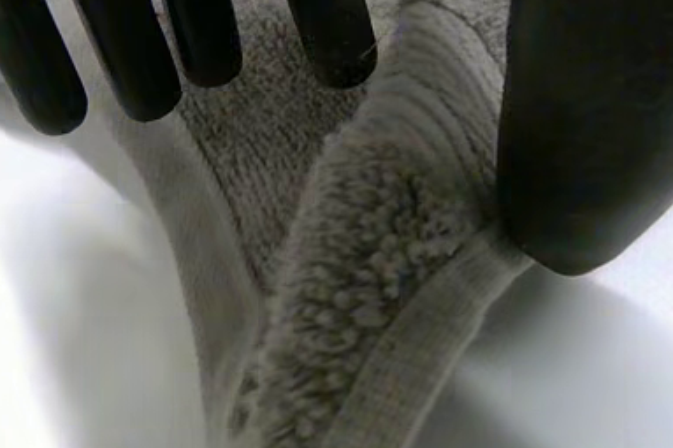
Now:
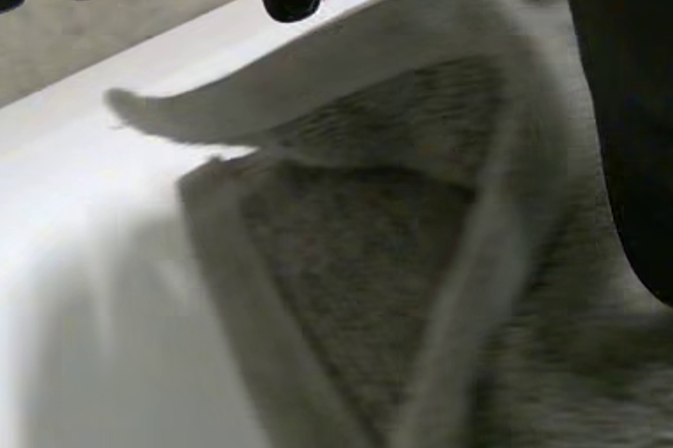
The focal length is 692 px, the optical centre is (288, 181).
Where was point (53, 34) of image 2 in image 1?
out of view
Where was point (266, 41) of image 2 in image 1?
out of view
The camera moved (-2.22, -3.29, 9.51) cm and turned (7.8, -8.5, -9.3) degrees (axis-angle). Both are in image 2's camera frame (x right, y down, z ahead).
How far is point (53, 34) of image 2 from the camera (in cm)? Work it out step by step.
Match in image 1: out of view, so can't triangulate
Depth by eye ~ 54.7 cm
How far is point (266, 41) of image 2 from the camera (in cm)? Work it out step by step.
Match in image 1: out of view, so can't triangulate
Depth by eye ~ 47.6 cm
